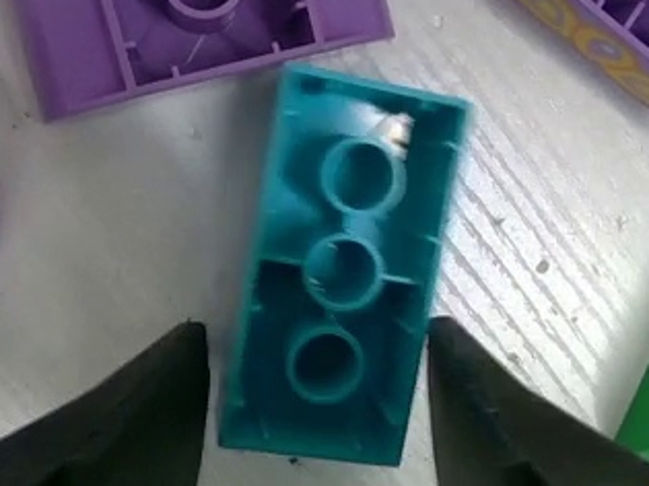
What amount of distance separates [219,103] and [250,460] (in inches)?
2.68

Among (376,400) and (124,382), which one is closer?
(124,382)

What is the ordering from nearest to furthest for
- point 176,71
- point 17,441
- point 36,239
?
1. point 17,441
2. point 176,71
3. point 36,239

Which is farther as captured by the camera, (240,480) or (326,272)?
(240,480)

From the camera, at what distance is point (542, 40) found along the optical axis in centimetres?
15.7

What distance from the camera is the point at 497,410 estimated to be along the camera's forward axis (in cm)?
9.7

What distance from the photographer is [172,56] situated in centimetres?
13.1

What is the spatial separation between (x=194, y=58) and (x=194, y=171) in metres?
0.024

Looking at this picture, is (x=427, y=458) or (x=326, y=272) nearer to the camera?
(x=326, y=272)

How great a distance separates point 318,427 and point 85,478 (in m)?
0.063

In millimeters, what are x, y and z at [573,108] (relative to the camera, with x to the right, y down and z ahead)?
(50, -27, 160)

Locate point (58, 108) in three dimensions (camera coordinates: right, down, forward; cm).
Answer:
(-4.2, -2.1, 12.8)

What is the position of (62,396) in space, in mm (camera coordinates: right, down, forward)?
(-48, 28, 151)

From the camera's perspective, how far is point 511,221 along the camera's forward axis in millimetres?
161

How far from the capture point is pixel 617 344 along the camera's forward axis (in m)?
0.169

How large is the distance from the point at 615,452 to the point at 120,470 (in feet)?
0.178

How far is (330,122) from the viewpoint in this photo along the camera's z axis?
0.134 metres

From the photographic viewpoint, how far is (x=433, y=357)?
0.433ft

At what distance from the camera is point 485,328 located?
16.3cm

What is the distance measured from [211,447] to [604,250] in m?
0.088

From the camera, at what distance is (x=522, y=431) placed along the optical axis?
0.090 m

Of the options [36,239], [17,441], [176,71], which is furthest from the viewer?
[36,239]

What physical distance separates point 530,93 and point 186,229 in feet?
0.234
